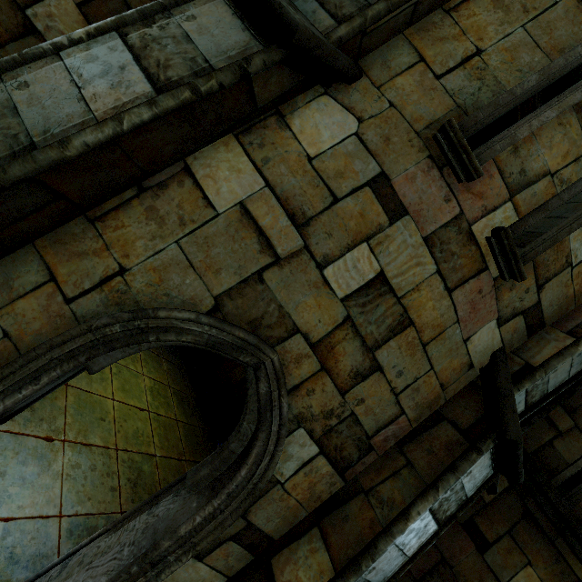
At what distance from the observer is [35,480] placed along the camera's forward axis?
163 inches

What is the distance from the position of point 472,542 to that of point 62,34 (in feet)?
24.7

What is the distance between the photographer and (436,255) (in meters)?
2.53

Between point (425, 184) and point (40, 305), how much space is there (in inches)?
124

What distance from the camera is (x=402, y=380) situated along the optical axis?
2.71 m

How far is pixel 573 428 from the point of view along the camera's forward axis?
4.11m

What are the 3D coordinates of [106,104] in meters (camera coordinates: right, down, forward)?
(-1.14, -1.15, 1.80)

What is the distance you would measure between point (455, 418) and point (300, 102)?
325cm

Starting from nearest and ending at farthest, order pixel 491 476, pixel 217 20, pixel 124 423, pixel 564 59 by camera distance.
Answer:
pixel 217 20 → pixel 564 59 → pixel 491 476 → pixel 124 423

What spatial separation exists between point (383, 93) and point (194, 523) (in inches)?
154

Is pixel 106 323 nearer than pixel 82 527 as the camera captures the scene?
Yes

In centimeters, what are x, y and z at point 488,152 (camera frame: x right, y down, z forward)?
(168, -117, 246)

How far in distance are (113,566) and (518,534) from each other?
479 cm

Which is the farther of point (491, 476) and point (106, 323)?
point (491, 476)

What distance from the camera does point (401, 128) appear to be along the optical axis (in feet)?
8.11

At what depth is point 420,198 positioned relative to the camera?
2.47 meters

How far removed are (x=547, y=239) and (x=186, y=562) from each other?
4.29m

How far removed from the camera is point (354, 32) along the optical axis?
2.21 meters

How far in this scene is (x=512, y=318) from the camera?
115 inches

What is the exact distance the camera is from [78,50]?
75.6 inches

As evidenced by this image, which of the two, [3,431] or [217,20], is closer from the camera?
[217,20]

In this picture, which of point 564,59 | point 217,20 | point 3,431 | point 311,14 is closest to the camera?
point 217,20

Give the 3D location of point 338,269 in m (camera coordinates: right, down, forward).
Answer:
(0.39, -0.17, 2.38)
